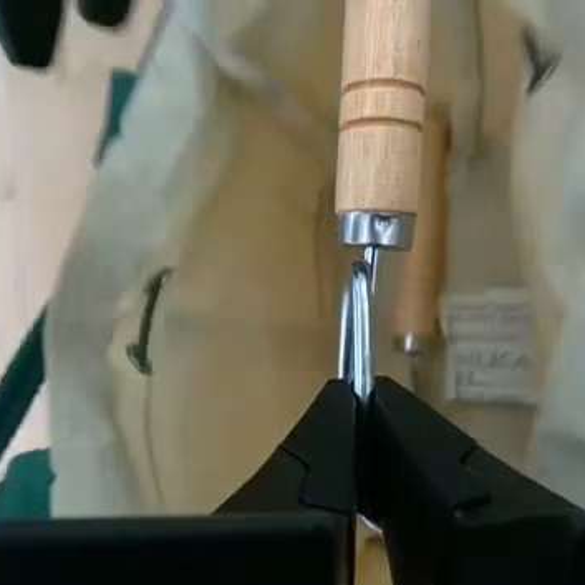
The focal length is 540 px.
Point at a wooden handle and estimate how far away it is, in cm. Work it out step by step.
Pixel: (367, 116)
Edges: (342, 103), (423, 108)
Apparent size = √((423 − 342)² + (108 − 103)²) = 81 px
Actual size ≈ 1.6 cm
Depth = focal length × actual size / apparent size = 540 × 1.6 / 81 = 10.7 cm
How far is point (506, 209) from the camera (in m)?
0.223
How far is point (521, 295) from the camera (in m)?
0.214
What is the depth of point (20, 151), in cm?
38.6
